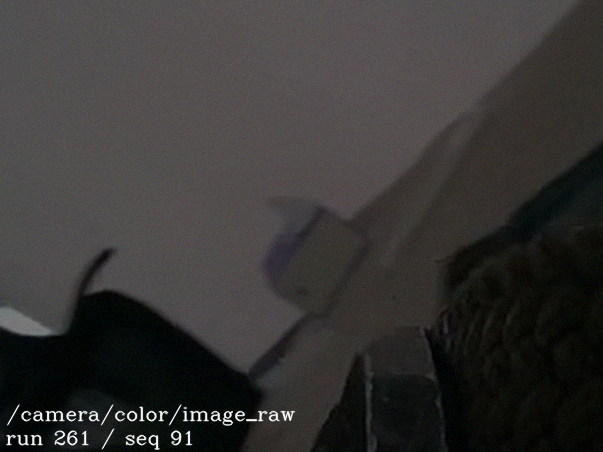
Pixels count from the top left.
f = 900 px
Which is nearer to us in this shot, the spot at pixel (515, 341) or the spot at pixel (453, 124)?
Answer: spot at pixel (515, 341)
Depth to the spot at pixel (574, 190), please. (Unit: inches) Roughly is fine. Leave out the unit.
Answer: 20
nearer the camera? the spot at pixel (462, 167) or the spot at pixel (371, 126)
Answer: spot at pixel (462, 167)
